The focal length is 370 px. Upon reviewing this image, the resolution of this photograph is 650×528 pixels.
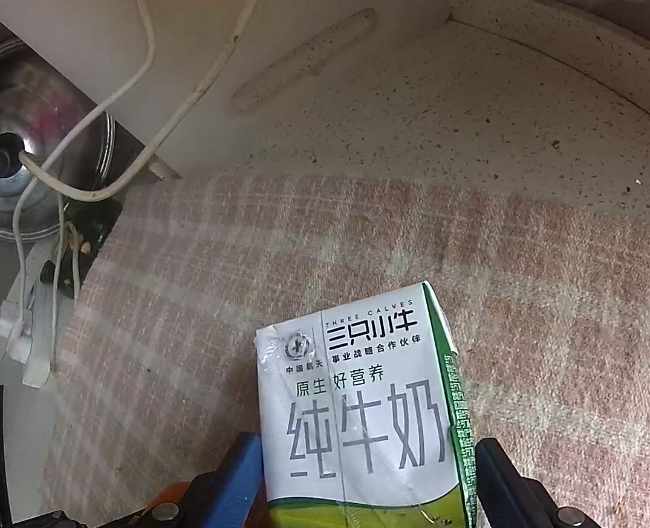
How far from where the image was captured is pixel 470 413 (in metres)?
0.129

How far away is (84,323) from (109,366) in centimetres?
7.8

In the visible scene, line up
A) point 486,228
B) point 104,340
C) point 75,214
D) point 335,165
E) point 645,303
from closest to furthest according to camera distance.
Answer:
point 645,303, point 486,228, point 335,165, point 104,340, point 75,214

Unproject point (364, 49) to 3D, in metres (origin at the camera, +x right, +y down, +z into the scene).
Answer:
(0.028, -0.190, 0.286)

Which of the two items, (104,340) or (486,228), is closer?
(486,228)

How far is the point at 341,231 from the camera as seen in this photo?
0.198m

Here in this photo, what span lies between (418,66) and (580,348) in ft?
0.781

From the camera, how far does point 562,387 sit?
0.115 metres

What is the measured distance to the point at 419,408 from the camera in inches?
3.79

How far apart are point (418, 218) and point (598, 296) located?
9.2cm

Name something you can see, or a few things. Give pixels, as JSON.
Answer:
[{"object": "white board", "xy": [208, 12]}]

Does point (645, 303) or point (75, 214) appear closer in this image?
point (645, 303)

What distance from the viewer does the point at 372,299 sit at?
4.62 inches

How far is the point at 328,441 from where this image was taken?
0.337 ft

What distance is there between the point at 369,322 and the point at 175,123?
0.154m

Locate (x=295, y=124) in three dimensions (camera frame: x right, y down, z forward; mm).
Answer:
(-25, -112, 284)

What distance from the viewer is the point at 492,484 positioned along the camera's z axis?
0.076 meters

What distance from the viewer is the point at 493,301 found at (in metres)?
0.145
